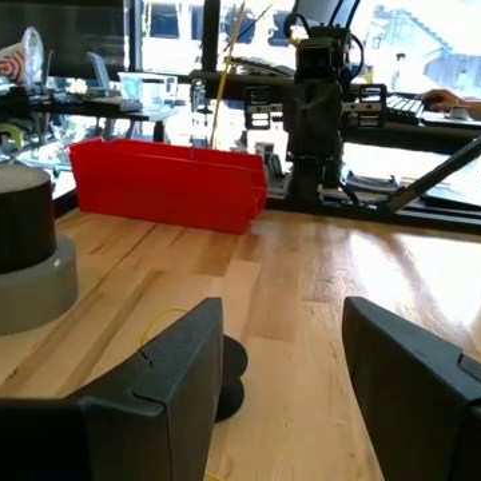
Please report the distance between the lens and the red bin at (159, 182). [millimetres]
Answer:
The camera is separated from the red bin at (159, 182) by 640 mm.
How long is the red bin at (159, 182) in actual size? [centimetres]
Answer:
Along its longest axis, the red bin at (159, 182) measures 29.8 cm.
